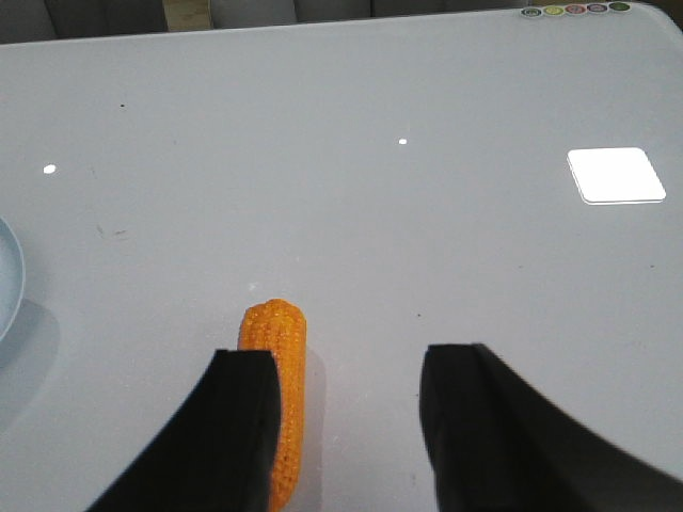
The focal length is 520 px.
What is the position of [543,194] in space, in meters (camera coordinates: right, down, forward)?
(0.185, -0.044, 0.476)

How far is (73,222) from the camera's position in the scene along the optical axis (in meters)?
0.499

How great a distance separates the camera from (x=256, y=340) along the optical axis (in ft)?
1.137

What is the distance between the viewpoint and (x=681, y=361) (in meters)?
0.358

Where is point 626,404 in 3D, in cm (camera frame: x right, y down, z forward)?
(18.6, 10.4, 34.1)

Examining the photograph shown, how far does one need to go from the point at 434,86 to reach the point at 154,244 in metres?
0.360

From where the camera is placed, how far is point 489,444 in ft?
0.271

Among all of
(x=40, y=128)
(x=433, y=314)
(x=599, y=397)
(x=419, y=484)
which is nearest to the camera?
(x=419, y=484)

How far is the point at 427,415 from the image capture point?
4.11 inches

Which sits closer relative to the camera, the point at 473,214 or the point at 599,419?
the point at 599,419

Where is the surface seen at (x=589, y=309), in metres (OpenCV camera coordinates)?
(0.186, 0.049, 0.391)

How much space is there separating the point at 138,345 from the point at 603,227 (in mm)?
387

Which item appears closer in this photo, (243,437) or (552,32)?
(243,437)

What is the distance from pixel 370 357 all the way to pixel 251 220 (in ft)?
0.593

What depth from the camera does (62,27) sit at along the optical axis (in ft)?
3.336

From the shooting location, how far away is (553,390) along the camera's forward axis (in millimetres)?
351

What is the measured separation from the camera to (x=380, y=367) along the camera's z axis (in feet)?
1.221

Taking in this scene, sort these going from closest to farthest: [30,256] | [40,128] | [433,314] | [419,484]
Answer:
1. [419,484]
2. [433,314]
3. [30,256]
4. [40,128]

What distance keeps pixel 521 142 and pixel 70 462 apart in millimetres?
470

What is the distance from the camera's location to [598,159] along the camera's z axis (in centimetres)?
50.3

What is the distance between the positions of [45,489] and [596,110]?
58.6 cm

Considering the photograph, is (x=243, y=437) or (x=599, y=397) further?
(x=599, y=397)

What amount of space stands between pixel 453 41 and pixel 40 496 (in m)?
0.640
